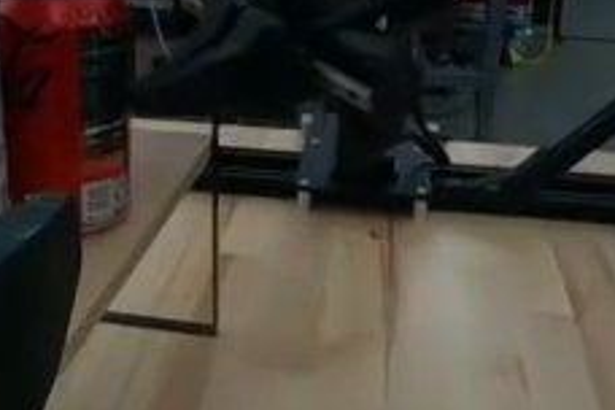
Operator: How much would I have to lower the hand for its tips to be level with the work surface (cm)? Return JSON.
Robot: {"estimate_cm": 29.7}
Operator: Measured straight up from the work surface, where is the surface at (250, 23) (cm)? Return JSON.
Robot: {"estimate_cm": 24.5}
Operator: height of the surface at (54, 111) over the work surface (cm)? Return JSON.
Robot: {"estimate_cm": 21.6}
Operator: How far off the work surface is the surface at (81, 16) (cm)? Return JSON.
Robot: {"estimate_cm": 25.8}
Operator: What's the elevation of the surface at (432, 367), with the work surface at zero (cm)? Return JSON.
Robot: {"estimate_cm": 0.0}
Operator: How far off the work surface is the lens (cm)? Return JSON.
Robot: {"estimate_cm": 34.8}
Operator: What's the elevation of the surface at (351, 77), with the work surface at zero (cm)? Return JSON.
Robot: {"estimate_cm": 22.3}
